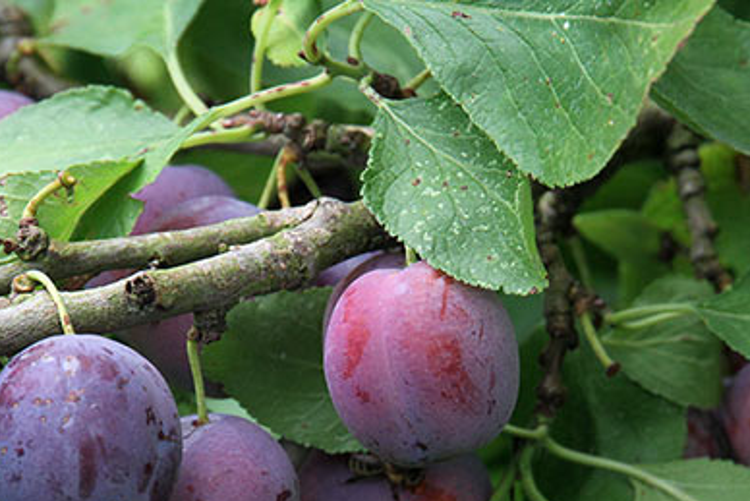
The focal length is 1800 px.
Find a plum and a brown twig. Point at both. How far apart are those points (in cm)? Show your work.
Plum: pixel (80, 445), depth ~ 32.5 cm
Brown twig: pixel (696, 206), depth ~ 47.9 cm
Difference in the image plane ~ 15.2 cm
Depth difference = 47.9 - 32.5 = 15.4 cm
Total distance = sqrt(difference in the image plane**2 + depth difference**2) = sqrt(15.2**2 + 15.4**2) = 21.6 cm
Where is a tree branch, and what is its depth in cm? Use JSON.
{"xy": [60, 267], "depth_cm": 36.4}
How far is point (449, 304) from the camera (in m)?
0.358
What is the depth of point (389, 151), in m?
0.371
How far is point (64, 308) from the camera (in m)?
0.344
